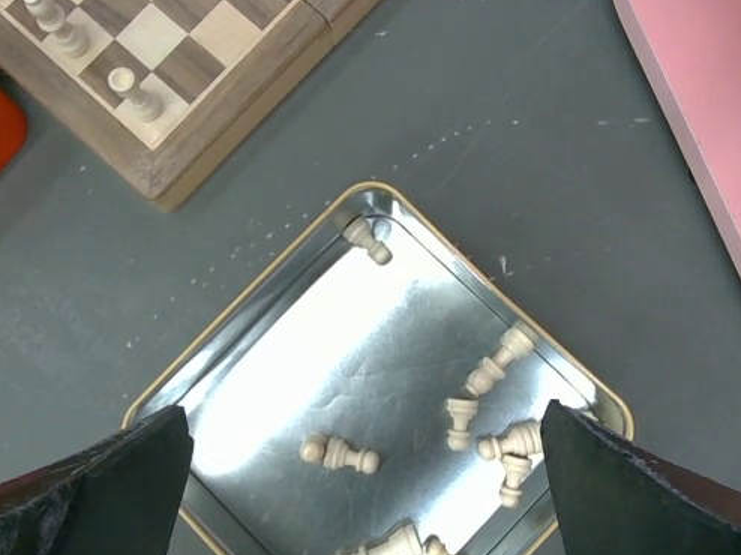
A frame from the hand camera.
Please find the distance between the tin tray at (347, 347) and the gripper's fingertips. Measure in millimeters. It measures 184 millimeters.
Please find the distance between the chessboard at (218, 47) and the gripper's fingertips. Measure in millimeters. It measures 275 millimeters.
